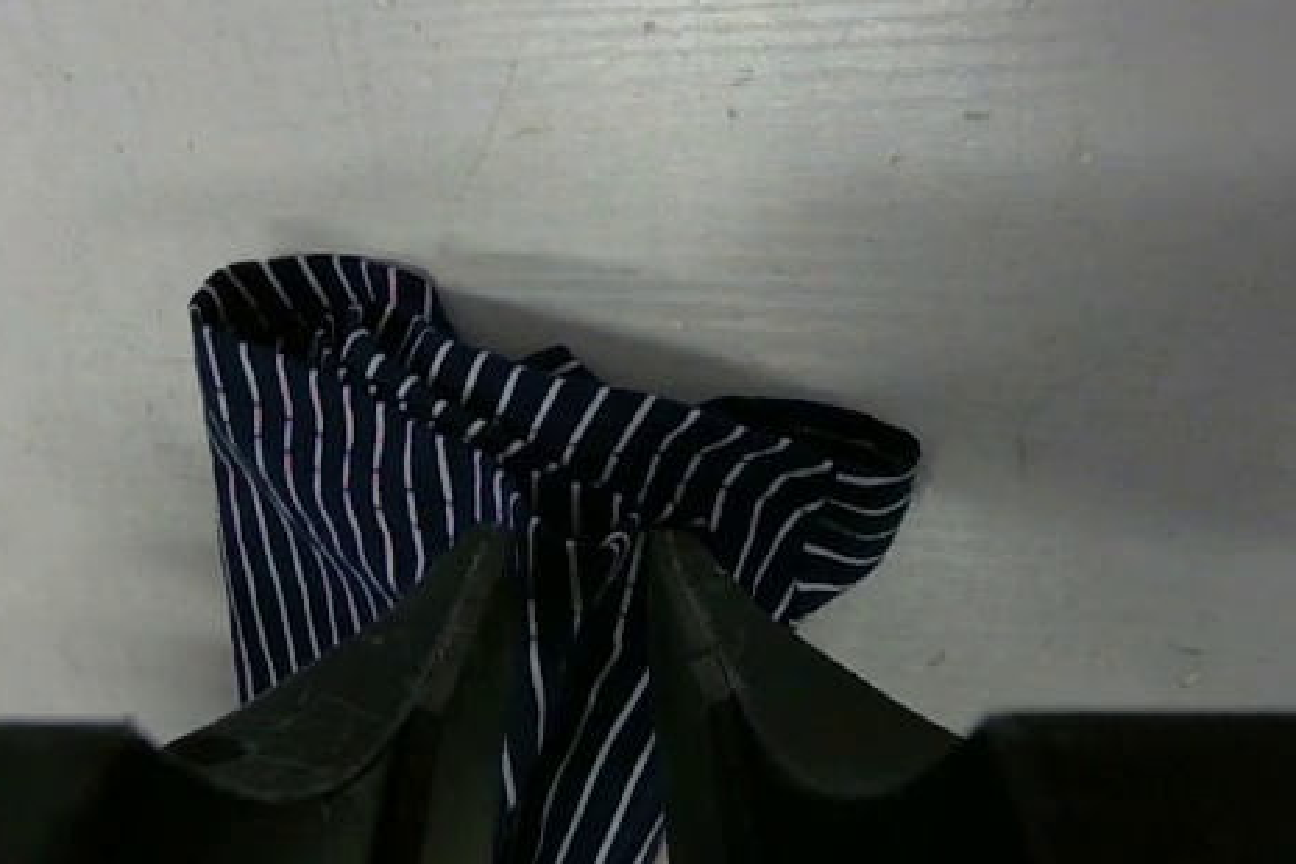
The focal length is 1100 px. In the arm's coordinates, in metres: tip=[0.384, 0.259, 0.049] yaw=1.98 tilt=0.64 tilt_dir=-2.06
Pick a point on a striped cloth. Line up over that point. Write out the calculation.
Striped cloth: pixel (374, 438)
Spot straight below the gripper: (642, 450)
Gap right in the picture ≈ -0.048 m
Gap up in the picture ≈ -0.005 m
Picture right, in the arm's axes = (cos(yaw), sin(yaw)) = (cos(1.98), sin(1.98)) = (-0.398, 0.917)
Picture up, in the arm's axes = (-sin(yaw), cos(yaw)) = (-0.917, -0.398)
Move = gap right × picture right + gap up × picture up = -0.048 × (-0.398, 0.917) + (-0.005) × (-0.917, -0.398) = (0.024, -0.042) m
New position = tip + move = (0.384, 0.259) + (0.024, -0.042) = (0.408, 0.217) m
Length of the move = √(0.024² + (-0.042)²) = 0.048 m
Already lined up (within 0.02 m)? 0.048 ≥ 0.02, so no
